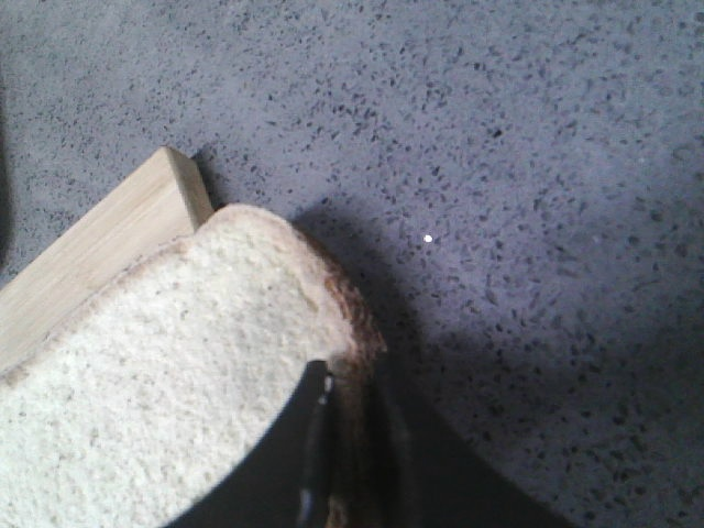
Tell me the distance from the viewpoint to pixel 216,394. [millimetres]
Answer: Its depth is about 133 mm.
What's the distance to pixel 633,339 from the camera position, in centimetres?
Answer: The depth is 12.4 cm.
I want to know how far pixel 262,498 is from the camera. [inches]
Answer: Approximately 2.6 in.
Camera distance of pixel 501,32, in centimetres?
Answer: Looks like 17.1 cm.
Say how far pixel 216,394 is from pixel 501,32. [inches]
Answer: It's about 5.4 in.
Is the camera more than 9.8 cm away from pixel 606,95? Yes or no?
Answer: yes
